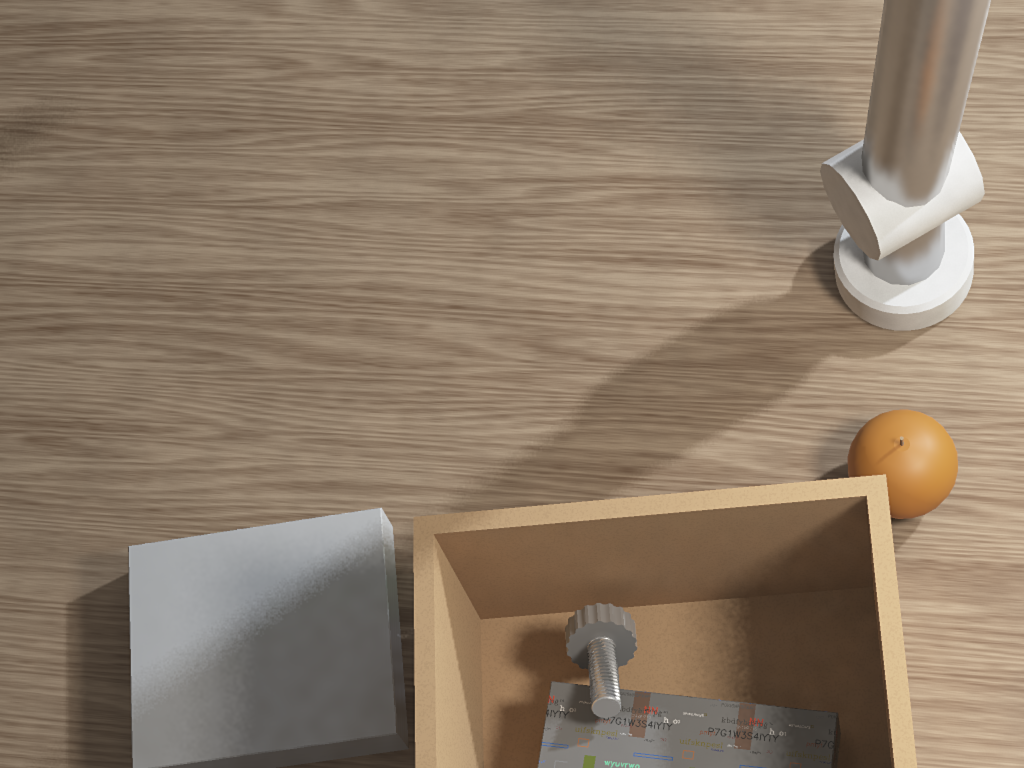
Given the spot at pixel [78, 265] and the bolt at [602, 651], return the one farther from the camera.
1: the spot at pixel [78, 265] 2: the bolt at [602, 651]
1
Give me the range from the camera to the box at [267, 645].
1: 6.90 metres 2: 3.28 metres 3: 1.56 metres
3
Camera-to-spot at pixel [383, 736] range?
1: 2.66 metres 2: 4.64 metres 3: 1.52 metres
3
